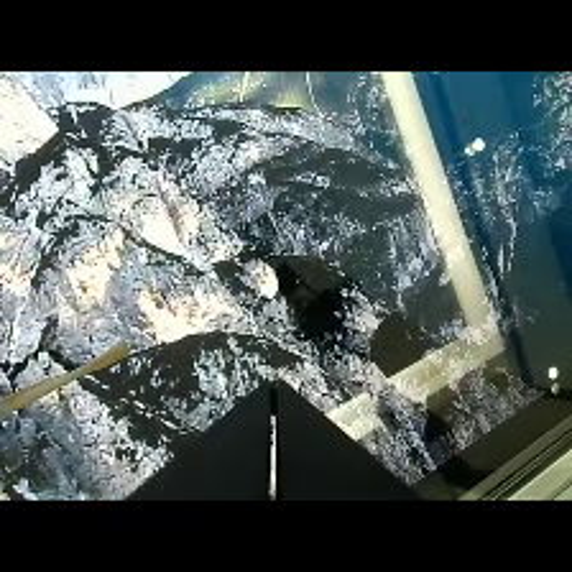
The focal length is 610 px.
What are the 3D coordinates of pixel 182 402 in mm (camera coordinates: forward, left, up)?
(441, 60, -76)

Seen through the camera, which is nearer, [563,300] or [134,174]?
[134,174]

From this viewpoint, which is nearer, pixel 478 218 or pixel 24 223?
pixel 24 223

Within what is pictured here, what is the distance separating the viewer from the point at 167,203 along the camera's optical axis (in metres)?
0.45

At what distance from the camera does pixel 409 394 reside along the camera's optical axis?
52.9 centimetres

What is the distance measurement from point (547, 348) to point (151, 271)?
40.1 centimetres

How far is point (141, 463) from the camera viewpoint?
42.3 centimetres

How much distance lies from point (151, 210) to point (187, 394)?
0.14 meters

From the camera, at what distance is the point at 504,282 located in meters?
0.59

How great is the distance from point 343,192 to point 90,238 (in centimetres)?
21.2

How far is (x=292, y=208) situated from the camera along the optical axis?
492 mm

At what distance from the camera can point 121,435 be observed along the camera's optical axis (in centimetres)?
41.9

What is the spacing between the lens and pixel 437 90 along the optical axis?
22.22 inches

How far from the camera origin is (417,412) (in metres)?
0.53

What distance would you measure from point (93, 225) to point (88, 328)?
7.1 centimetres

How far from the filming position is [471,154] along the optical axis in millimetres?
577

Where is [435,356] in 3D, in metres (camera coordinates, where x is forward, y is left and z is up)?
(0.545, -0.150, -0.053)

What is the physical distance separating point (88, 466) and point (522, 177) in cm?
47.7

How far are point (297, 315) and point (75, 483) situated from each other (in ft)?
0.67

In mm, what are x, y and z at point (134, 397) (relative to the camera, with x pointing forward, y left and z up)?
(426, 92, -70)
